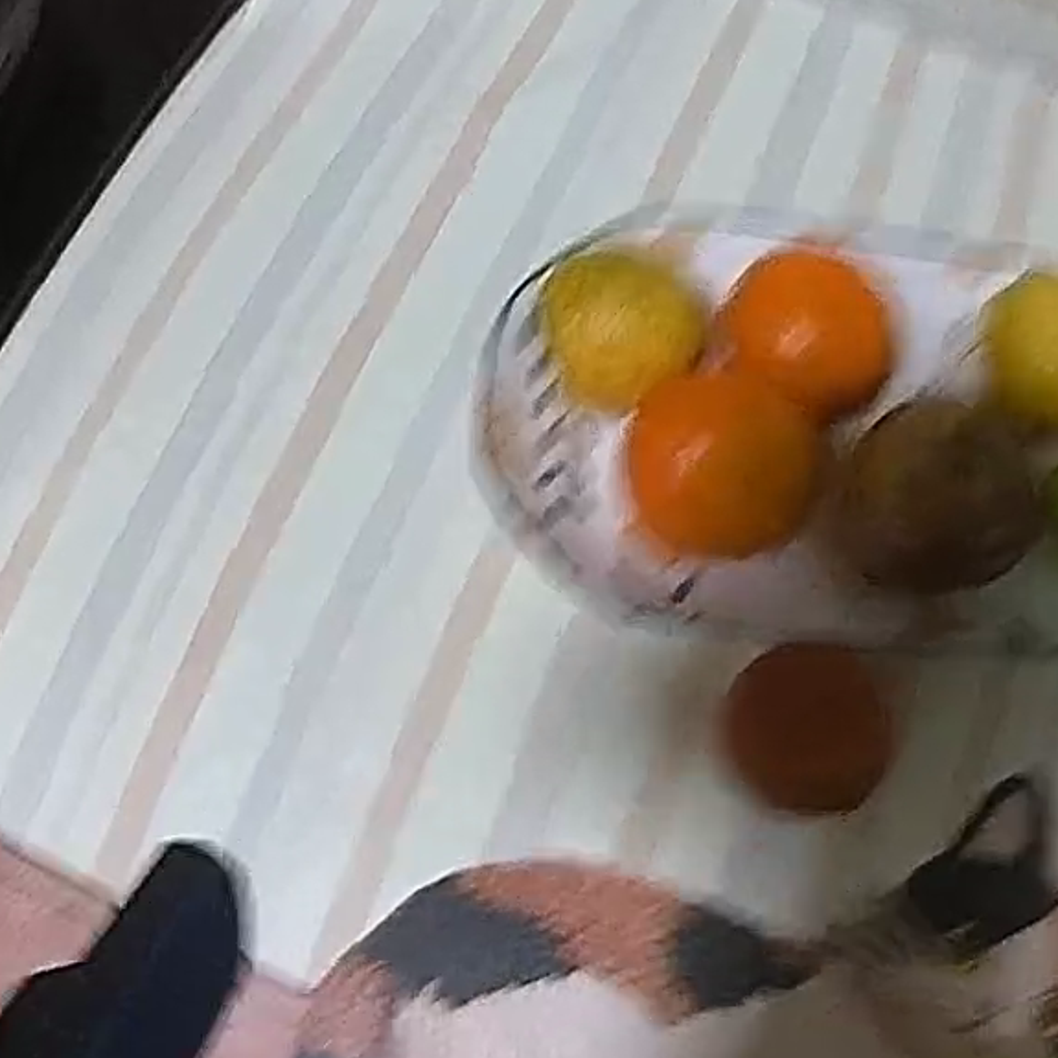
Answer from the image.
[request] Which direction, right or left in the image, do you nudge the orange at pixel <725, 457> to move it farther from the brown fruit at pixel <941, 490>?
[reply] Left.
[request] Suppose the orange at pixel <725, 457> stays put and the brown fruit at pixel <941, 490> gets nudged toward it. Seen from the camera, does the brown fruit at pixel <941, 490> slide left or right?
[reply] Left.
